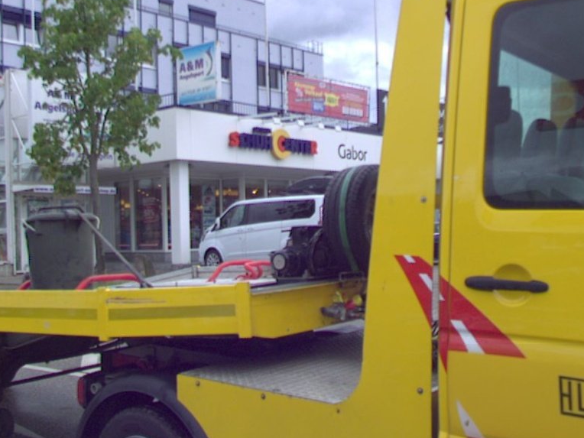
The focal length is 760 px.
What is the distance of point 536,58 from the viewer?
2.32 meters

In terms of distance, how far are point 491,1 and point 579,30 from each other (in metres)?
0.33

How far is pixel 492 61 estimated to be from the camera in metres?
2.44

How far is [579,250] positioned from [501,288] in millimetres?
247

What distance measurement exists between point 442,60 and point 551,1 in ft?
1.27

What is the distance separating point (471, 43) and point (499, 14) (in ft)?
0.41

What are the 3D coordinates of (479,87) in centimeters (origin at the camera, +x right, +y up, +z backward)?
(59, 40, -245)

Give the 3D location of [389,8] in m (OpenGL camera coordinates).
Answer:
(0.34, 0.71, -2.68)

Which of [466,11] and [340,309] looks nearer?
[466,11]

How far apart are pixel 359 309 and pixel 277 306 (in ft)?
1.72

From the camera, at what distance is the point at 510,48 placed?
2397mm

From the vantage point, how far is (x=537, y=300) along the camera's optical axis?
227 cm

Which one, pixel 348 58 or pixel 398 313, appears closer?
pixel 348 58

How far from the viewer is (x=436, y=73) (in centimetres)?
252

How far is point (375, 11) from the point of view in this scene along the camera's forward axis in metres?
2.69

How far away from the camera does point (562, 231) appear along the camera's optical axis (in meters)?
2.25

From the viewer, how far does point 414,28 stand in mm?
2604

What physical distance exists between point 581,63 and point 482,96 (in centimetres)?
32

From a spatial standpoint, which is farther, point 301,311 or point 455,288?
point 301,311

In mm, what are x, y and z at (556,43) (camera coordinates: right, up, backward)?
(925, 600, -2738)

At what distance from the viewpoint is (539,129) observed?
7.72 feet

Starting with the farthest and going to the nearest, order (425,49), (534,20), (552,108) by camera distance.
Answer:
(425,49), (534,20), (552,108)

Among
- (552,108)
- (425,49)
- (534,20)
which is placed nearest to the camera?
(552,108)
